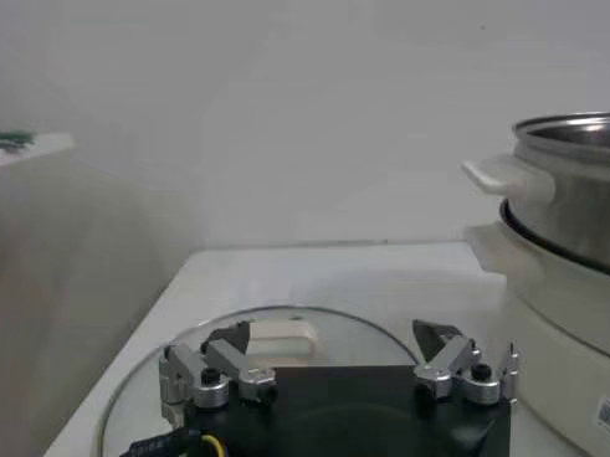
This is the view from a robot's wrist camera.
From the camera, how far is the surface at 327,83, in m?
0.60

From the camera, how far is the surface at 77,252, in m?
0.71

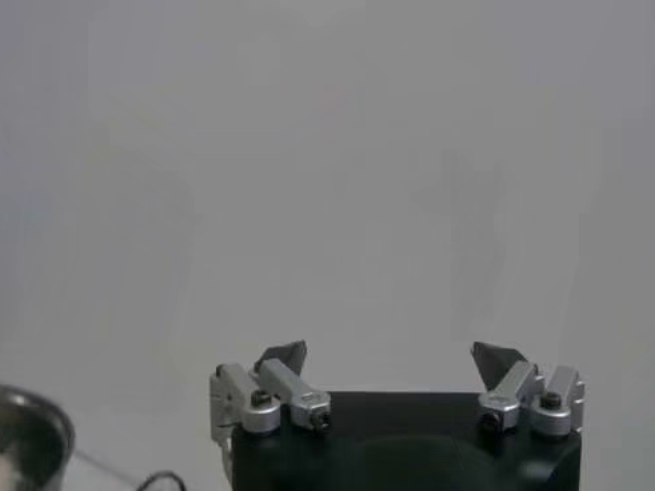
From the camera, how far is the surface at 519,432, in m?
0.14

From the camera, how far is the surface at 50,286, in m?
0.76

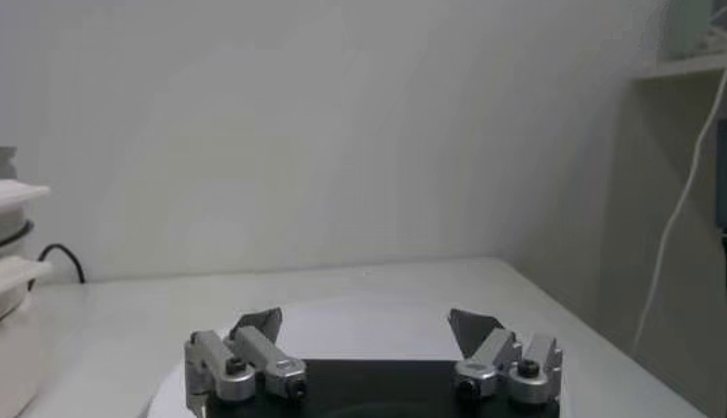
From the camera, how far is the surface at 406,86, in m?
0.67

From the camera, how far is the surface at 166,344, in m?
0.48

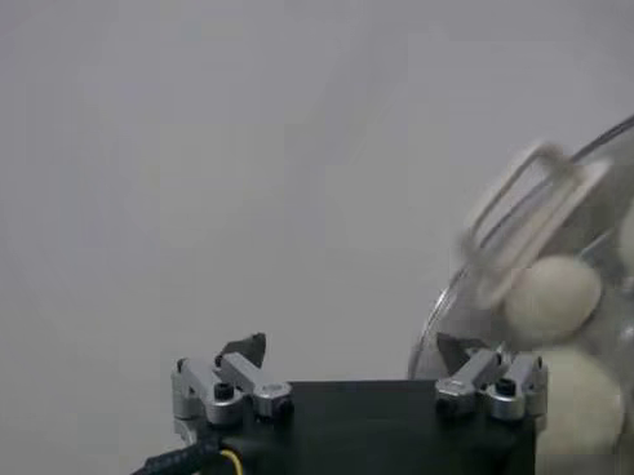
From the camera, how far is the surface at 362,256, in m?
0.60

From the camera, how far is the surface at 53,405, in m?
0.57

